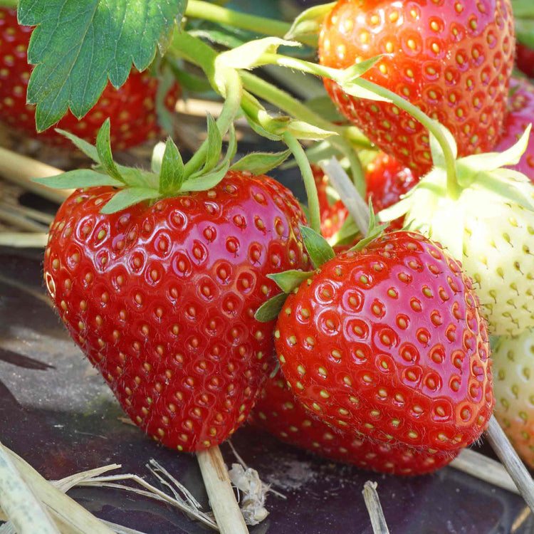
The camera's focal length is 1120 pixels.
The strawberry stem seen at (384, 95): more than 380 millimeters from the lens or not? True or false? False.
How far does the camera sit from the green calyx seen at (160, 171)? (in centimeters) 15.8
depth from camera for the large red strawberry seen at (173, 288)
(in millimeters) 158
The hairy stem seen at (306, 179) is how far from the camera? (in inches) 6.6
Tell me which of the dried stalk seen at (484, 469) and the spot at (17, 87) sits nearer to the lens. dried stalk seen at (484, 469)
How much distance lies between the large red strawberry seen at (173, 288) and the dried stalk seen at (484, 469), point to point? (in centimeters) 6.6
